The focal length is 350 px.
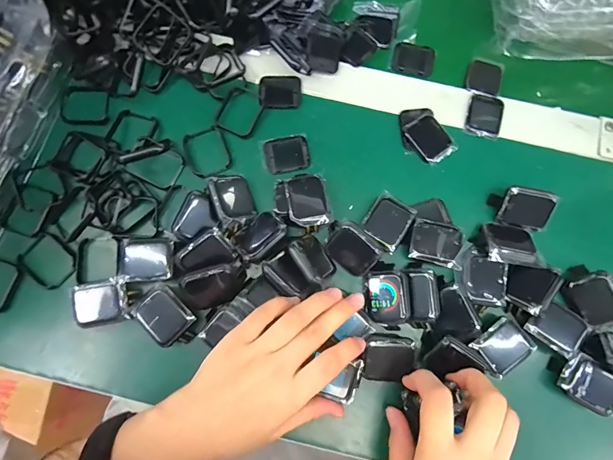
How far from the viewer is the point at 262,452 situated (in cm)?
37.5

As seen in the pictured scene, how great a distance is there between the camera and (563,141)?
0.33m

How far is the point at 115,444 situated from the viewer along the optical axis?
0.808 ft

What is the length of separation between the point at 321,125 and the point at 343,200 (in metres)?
0.07

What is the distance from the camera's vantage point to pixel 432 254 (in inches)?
11.63

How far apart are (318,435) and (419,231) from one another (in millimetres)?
265

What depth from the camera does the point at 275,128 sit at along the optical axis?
0.33 m

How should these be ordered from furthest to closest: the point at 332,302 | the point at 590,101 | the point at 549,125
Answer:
the point at 590,101 > the point at 549,125 > the point at 332,302

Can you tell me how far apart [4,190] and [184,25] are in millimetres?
213

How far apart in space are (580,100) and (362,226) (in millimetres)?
349

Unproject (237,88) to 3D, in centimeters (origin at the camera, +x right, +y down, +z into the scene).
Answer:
(-6.5, -13.3, 33.0)

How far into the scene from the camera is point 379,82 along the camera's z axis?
1.113ft

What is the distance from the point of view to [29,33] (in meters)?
0.28

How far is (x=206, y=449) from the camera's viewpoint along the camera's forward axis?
24.2cm

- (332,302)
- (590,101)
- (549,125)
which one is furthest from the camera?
(590,101)

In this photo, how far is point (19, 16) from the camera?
27.4 cm

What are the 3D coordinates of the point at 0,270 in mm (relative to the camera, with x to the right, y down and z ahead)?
(-274, 37, 315)

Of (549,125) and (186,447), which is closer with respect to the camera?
(186,447)

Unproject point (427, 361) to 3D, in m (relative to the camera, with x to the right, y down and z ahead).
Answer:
(0.098, 0.106, 0.285)

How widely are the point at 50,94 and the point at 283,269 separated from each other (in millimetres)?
264

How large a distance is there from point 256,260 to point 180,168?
0.374 ft

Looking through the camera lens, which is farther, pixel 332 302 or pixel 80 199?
pixel 80 199

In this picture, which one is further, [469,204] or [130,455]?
[469,204]
